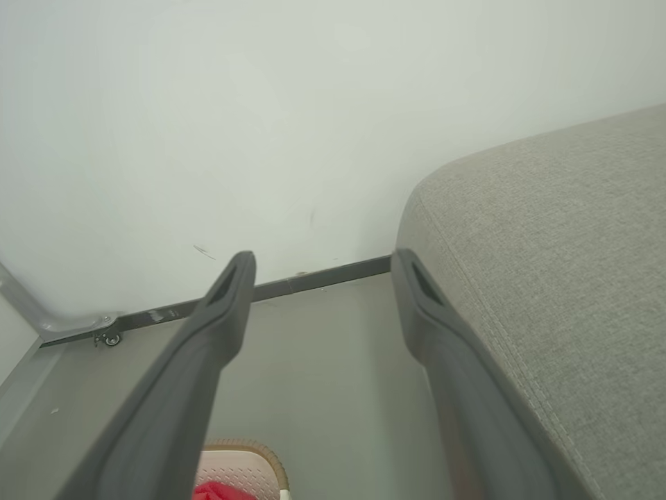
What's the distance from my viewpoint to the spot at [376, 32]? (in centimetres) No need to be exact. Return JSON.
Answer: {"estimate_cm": 56}
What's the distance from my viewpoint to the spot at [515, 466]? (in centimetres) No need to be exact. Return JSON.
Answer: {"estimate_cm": 6}
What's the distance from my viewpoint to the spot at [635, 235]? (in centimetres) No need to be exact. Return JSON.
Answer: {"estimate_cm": 24}
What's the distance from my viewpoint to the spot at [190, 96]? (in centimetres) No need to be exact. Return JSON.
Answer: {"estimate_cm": 60}
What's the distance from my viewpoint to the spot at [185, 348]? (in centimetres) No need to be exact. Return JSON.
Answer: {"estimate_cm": 7}
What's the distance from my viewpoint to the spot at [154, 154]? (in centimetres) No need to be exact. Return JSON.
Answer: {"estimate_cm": 65}
